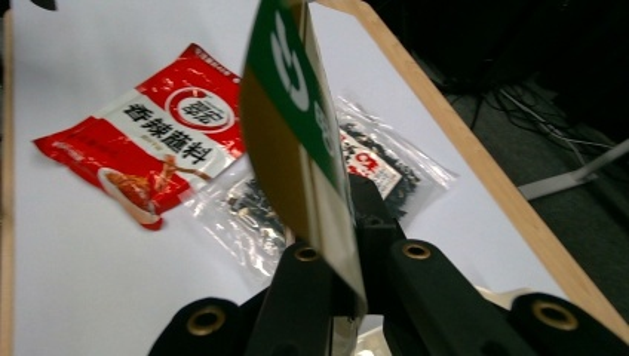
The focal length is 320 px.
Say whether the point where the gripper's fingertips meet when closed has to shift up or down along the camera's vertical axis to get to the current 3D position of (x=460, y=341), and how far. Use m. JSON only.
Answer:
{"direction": "down", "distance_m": 0.017}

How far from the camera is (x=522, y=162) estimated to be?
4.894 ft

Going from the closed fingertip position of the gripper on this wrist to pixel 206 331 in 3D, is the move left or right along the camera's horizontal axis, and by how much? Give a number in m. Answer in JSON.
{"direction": "left", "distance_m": 0.026}

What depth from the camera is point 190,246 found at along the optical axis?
303mm

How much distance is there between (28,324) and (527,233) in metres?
0.526

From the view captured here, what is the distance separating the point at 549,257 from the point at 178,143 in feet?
1.547

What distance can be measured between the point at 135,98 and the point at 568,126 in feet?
6.823

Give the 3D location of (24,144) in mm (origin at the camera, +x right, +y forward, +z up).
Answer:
(-293, 324, 34)

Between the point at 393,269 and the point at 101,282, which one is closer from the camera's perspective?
the point at 393,269

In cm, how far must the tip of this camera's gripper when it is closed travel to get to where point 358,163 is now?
26.8

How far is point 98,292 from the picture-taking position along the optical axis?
0.267 meters

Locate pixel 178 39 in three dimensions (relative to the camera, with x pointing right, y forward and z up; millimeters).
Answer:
(-192, 454, 197)

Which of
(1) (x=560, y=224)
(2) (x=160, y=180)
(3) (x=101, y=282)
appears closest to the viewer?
(3) (x=101, y=282)

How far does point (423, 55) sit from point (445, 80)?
0.178 metres

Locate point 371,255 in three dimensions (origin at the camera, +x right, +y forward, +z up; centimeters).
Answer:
(1.4, 7.7, -1.8)

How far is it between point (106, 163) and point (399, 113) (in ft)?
1.223

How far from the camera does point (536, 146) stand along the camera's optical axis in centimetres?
157.7

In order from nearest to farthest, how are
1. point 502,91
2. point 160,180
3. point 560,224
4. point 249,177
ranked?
point 160,180 < point 249,177 < point 560,224 < point 502,91

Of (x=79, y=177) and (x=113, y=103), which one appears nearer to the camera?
(x=79, y=177)

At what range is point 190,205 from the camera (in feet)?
1.068

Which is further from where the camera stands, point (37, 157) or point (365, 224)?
point (37, 157)

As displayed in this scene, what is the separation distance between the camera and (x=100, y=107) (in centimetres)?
36.6

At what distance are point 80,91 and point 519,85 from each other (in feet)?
6.921

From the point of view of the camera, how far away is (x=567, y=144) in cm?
163.5

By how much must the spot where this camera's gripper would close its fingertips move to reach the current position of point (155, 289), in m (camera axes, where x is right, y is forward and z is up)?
(-0.146, 0.165, -0.090)

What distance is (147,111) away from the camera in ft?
1.198

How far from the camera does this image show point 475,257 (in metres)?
0.368
